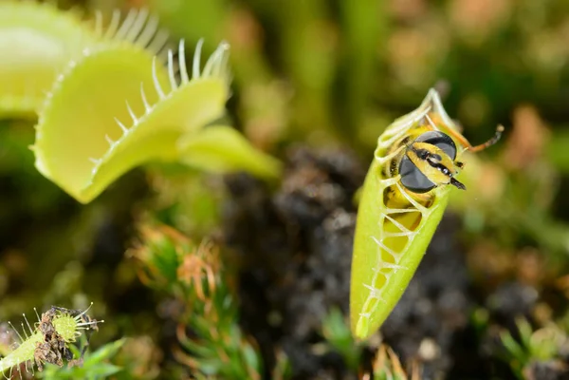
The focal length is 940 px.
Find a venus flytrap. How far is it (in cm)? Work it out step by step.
Location: (137, 118)
Edge pixels: (36, 127), (224, 110)
Span in pixels = √((224 - 36)² + (127 - 110)²) = 189 px
Actual span ≈ 1.8 cm
Distance from the camera = focal length · actual span / span in pixels = 940 · 1.8 / 189 = 9.0 cm
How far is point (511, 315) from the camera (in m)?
0.097
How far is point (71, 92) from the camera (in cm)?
8.8
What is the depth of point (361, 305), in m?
0.076
